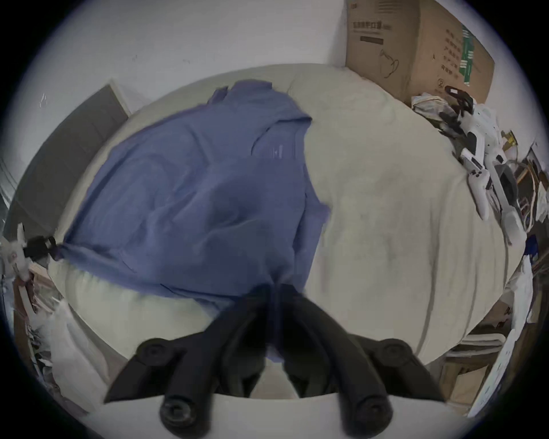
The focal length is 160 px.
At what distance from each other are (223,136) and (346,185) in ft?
0.707

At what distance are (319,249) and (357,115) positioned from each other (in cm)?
29.9

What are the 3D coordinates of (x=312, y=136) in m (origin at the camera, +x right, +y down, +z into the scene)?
(0.059, -0.131, 0.228)

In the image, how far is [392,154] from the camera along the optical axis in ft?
0.663

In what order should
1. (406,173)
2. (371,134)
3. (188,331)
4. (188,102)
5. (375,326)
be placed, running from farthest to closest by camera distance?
(188,102) → (371,134) → (406,173) → (188,331) → (375,326)

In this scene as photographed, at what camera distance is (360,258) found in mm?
136

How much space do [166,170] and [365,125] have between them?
37.0 cm

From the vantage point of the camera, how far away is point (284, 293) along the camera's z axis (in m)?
0.095

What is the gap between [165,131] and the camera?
1.002 feet

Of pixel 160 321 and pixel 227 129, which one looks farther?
pixel 227 129

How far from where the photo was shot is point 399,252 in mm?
133

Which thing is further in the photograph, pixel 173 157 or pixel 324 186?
pixel 173 157

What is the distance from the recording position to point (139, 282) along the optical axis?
0.495 ft

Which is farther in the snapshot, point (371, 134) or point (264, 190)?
point (371, 134)

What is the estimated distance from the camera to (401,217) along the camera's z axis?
0.496 ft

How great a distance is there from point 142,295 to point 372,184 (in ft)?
1.068

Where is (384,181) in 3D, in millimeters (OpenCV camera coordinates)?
(144, -51, 178)

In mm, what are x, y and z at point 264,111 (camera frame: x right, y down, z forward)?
(-20, -218, 280)

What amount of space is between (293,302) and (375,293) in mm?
92

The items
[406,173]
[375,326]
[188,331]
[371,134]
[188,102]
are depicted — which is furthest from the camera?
[188,102]

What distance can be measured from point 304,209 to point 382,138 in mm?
215

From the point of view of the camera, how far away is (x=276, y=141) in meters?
0.225

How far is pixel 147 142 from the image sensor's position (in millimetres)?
296
